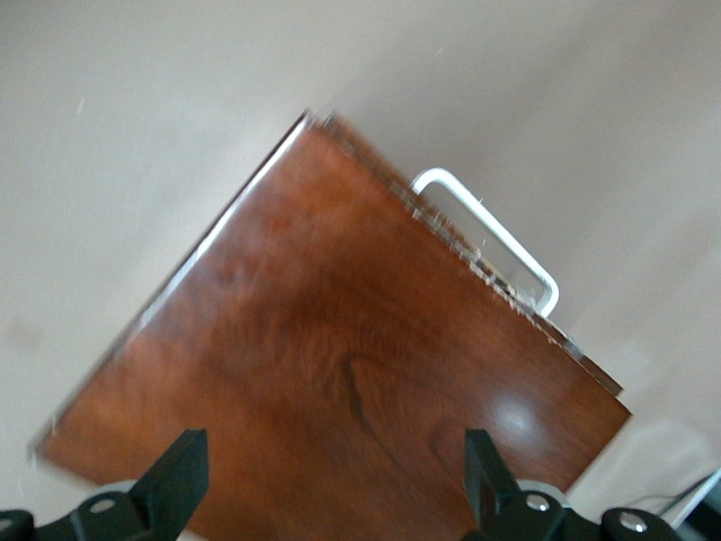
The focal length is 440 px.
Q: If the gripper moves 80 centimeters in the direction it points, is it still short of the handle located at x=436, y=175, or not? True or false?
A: False
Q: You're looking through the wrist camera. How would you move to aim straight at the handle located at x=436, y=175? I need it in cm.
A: 9.1 to the right, then 14.5 up
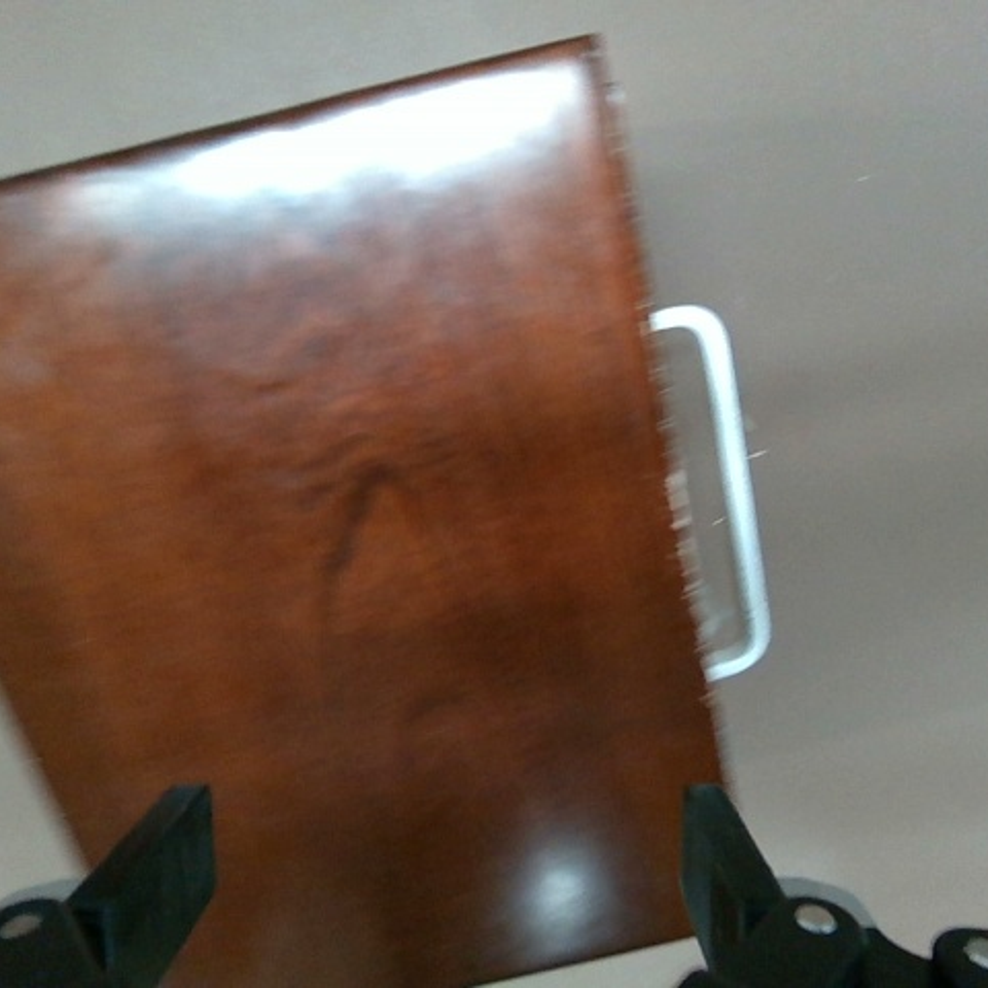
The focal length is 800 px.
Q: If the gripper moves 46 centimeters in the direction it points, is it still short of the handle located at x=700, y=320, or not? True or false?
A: False
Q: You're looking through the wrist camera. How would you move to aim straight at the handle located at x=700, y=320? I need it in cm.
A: 12.9 to the right, then 14.2 up
